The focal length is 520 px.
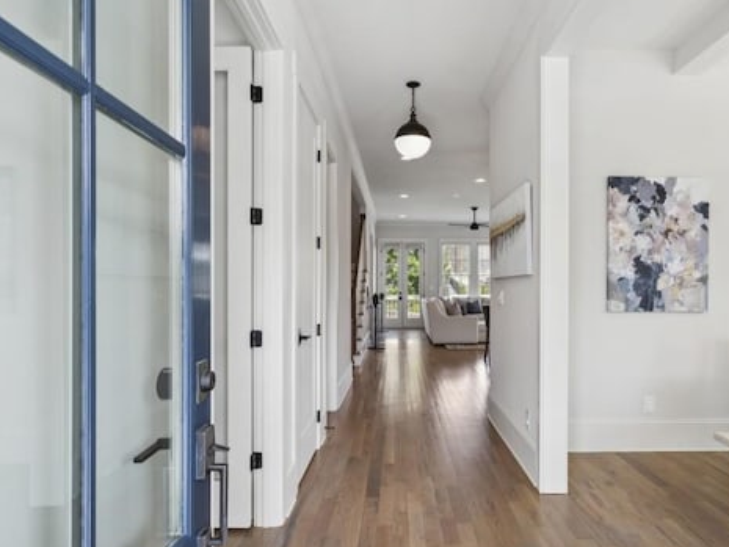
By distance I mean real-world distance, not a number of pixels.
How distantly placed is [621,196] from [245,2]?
272cm

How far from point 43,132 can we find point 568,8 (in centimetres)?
242

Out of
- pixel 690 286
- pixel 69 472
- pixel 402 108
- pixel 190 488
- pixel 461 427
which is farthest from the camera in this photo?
pixel 402 108

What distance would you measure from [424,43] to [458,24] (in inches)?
13.4

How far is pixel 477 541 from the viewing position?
2339 millimetres

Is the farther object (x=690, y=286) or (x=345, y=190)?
(x=345, y=190)

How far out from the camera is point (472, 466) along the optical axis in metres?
3.30

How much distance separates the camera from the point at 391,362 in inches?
304

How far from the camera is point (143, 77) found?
1012 mm

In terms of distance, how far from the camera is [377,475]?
10.5 feet

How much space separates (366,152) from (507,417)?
3.99m

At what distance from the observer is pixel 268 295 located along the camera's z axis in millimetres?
2568

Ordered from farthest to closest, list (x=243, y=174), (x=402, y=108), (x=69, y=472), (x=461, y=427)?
(x=402, y=108), (x=461, y=427), (x=243, y=174), (x=69, y=472)

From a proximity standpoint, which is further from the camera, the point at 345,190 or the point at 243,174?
the point at 345,190

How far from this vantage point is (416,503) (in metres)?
2.77

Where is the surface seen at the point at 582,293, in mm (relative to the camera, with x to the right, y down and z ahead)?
(1533, 143, 3531)

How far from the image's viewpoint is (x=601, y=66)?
3541 mm

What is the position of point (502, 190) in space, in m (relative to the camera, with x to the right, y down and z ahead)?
(1.09, -0.65, 4.01)

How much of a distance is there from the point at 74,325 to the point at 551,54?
2793 mm

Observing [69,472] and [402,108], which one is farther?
[402,108]

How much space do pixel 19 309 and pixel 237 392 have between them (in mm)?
1857

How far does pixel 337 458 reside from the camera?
354cm

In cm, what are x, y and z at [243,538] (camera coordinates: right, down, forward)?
(-55, 122, 247)
